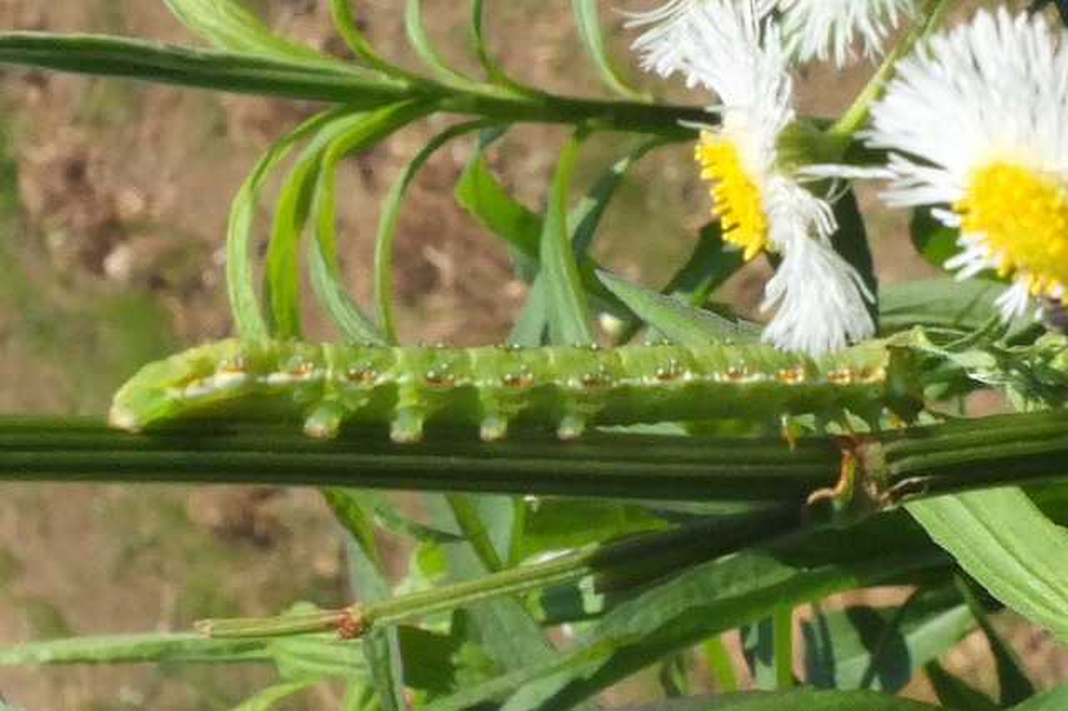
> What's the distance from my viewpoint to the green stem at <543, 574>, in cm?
8.1cm
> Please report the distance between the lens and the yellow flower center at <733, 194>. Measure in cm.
9.3cm
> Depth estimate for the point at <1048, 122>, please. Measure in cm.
8.0cm
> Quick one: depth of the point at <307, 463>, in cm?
7.4cm
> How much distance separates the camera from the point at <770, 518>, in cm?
8.3cm
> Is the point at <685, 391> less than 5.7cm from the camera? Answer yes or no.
No
